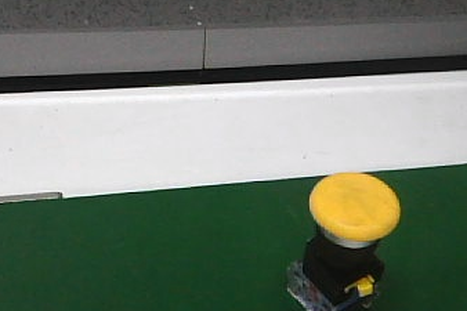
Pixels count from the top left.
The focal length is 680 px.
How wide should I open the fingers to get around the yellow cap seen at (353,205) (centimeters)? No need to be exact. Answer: That'd be about 4 cm.
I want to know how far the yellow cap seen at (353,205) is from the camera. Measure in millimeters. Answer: Close to 279 mm.
